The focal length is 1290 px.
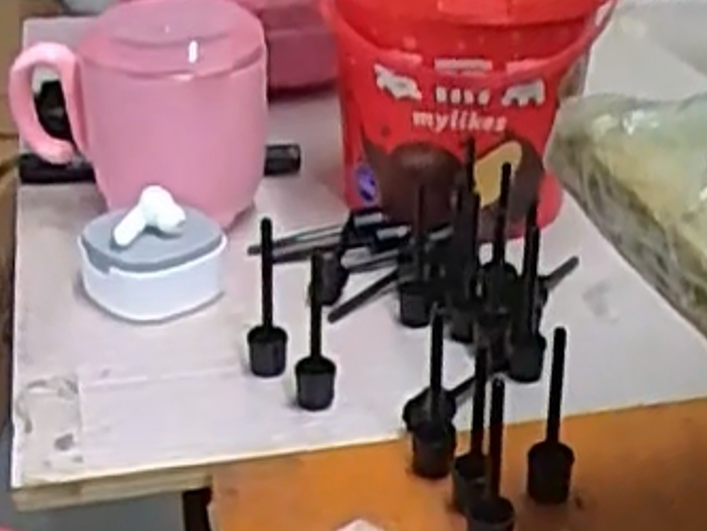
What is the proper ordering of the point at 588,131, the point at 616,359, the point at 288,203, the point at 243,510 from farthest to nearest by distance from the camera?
1. the point at 288,203
2. the point at 616,359
3. the point at 243,510
4. the point at 588,131

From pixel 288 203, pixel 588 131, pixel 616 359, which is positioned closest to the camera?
pixel 588 131

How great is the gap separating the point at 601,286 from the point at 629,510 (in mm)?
156

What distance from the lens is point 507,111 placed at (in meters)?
0.55

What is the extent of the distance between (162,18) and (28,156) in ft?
0.33

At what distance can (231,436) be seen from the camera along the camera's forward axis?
46.4 cm

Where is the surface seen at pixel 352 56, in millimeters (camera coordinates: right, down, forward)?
(0, -89, 553)

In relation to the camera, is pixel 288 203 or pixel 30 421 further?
pixel 288 203

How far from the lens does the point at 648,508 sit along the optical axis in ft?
1.37

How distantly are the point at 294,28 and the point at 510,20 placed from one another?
0.607ft

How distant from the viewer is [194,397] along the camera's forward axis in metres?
0.48

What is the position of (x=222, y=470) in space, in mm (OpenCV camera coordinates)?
(-44, 70, 449)

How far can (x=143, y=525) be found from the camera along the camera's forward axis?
1.41 metres

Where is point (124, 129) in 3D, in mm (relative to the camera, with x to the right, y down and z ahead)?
(-101, -61, 585)

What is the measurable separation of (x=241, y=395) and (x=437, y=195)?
0.13m

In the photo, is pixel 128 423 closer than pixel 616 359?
Yes

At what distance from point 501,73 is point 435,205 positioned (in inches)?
2.50

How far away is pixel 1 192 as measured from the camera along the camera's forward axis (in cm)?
148.5

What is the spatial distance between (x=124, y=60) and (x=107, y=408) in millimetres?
149

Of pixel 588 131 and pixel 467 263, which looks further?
pixel 467 263

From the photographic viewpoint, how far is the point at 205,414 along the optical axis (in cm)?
47.5

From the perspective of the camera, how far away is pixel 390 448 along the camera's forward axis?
1.491ft

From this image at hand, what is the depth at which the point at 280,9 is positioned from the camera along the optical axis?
669 mm
